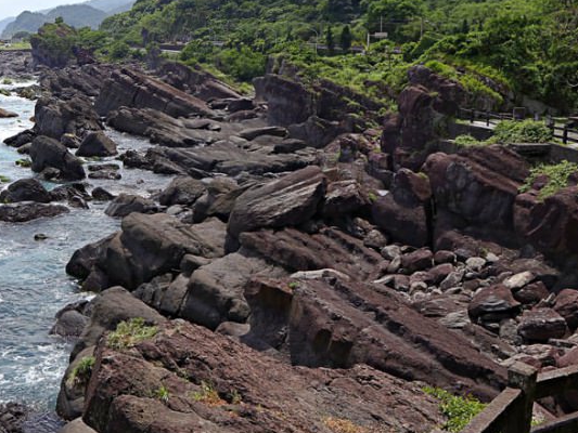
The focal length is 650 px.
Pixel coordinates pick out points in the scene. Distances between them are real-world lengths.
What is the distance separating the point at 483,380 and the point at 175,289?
14208 millimetres

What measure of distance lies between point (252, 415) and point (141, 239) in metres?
20.3

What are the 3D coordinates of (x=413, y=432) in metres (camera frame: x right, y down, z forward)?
(2.42, 4.22, 12.92)

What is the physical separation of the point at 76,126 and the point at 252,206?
157ft

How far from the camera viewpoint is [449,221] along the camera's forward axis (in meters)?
30.2

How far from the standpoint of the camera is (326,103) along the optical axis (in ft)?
217

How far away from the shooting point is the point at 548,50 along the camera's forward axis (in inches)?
1873

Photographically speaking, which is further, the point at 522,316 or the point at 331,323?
the point at 522,316

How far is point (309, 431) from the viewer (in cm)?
1121

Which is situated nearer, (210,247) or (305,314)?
(305,314)

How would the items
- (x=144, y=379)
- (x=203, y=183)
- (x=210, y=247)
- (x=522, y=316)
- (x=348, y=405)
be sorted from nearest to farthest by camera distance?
(x=144, y=379), (x=348, y=405), (x=522, y=316), (x=210, y=247), (x=203, y=183)

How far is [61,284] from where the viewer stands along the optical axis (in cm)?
3153

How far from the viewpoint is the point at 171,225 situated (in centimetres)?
3156

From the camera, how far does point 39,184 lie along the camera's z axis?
4523cm

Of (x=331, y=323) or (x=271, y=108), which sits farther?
(x=271, y=108)

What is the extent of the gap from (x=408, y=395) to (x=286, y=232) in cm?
1503

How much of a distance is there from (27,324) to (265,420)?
768 inches

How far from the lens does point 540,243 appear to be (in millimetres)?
25595

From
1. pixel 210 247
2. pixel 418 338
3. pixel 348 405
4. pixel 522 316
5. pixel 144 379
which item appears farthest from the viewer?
pixel 210 247

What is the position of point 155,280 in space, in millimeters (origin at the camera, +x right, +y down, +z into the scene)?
(-5999, 2893, 28912)

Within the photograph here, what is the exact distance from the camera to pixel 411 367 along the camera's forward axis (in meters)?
16.4

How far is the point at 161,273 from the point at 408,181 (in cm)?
1262

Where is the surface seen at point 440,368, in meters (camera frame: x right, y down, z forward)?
(3.79, 3.82, 16.63)
